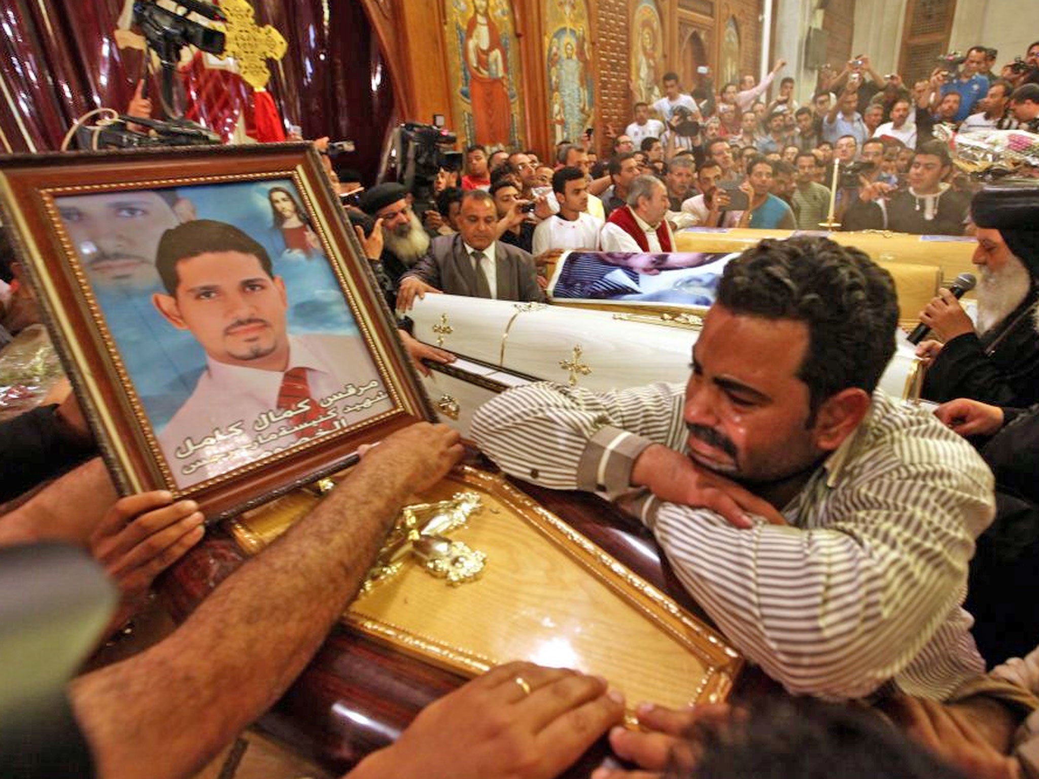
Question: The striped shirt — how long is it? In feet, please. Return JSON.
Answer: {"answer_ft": 2.1}

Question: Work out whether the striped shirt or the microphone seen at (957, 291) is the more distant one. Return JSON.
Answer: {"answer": "microphone"}

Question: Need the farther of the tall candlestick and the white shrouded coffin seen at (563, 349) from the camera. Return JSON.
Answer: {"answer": "tall candlestick"}

